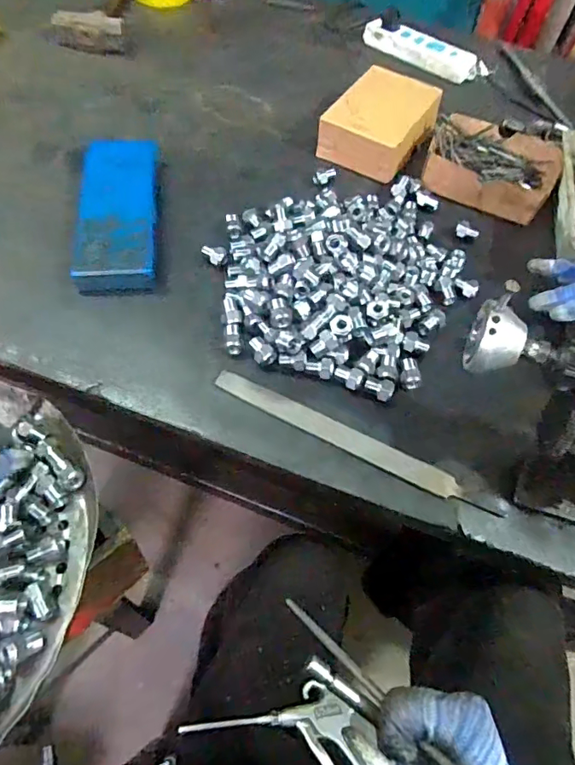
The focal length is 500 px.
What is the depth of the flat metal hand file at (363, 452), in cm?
49.5
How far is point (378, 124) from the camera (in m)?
0.693
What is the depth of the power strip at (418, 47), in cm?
87.9
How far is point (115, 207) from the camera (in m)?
0.594
